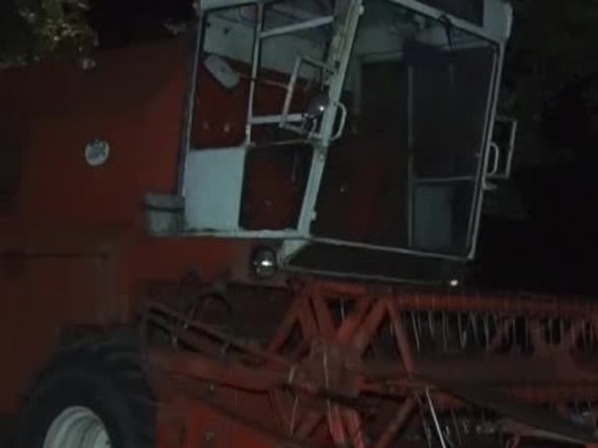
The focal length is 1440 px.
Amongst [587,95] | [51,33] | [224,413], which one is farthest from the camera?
[51,33]

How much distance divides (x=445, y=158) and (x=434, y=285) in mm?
835

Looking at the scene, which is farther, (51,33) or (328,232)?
(51,33)

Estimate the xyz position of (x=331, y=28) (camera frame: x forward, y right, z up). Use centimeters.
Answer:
(802, 18, 108)

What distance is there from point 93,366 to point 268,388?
1300 millimetres

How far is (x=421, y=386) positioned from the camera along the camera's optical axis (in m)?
6.84

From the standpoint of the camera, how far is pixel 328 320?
277 inches

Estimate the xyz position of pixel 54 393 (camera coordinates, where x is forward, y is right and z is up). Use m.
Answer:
(8.24, -1.37, -0.95)

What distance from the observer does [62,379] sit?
820 cm

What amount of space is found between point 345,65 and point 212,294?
1.44 meters

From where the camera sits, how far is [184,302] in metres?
8.02

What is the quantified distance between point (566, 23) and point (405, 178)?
2.96 meters

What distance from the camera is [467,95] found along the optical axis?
30.0 feet

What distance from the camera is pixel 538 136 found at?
1318cm

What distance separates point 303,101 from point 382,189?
103cm

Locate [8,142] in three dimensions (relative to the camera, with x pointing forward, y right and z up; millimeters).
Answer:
(9467, -1856, 518)

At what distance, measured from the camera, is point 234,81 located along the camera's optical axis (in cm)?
861

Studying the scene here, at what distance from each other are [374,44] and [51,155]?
2115 mm

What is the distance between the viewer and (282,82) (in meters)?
8.62

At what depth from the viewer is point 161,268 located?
8.24 metres

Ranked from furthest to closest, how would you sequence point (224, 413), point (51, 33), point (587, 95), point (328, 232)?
point (51, 33)
point (587, 95)
point (328, 232)
point (224, 413)

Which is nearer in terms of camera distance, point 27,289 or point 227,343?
point 227,343

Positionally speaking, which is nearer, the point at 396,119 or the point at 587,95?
the point at 396,119
